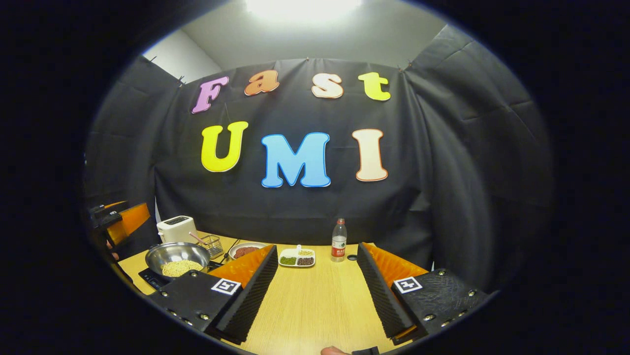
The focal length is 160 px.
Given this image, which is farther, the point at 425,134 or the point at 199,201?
the point at 199,201

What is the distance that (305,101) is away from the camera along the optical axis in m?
0.77

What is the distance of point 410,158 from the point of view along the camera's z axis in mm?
730

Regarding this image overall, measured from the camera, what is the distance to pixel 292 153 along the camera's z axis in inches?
30.67

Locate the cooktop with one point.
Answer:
(149, 278)

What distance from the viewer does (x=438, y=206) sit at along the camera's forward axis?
58.3 centimetres

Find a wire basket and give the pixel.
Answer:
(210,244)

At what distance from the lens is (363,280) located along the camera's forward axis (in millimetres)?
449

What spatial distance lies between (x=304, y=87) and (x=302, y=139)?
0.38m

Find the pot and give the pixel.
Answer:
[176,258]

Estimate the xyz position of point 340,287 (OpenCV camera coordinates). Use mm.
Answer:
(85, 413, 421)

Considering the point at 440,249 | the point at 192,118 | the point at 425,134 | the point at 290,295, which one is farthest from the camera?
the point at 192,118

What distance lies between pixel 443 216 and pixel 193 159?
1.43m

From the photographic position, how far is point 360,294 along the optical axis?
0.37 m

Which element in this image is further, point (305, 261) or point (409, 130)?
point (409, 130)

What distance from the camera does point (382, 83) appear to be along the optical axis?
2.457 feet

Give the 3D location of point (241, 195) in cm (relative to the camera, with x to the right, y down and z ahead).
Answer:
(-40.4, 8.5, 78.5)

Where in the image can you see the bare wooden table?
(315, 301)

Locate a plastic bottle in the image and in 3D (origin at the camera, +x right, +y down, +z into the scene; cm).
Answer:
(338,240), at (9.1, 27.5, 59.6)

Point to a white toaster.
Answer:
[175, 229]

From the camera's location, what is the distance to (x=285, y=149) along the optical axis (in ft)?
2.56

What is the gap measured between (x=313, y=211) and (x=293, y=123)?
0.53 meters

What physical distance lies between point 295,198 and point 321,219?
17.8 cm
